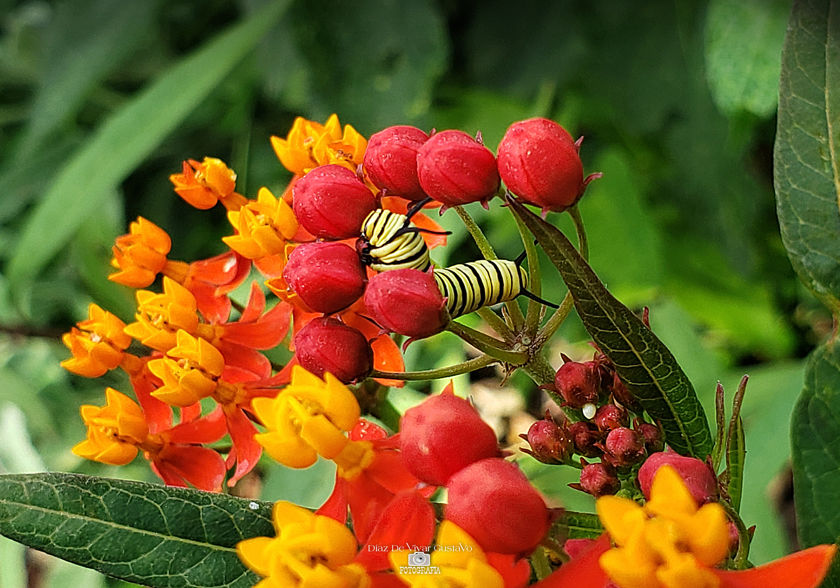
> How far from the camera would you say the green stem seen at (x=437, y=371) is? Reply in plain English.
0.12m or so.
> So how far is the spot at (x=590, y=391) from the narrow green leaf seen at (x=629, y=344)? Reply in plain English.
Approximately 0.01m.
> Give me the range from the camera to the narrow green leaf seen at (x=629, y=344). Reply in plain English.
Around 0.12m.
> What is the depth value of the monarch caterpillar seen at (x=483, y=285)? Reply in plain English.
Approximately 0.12m.
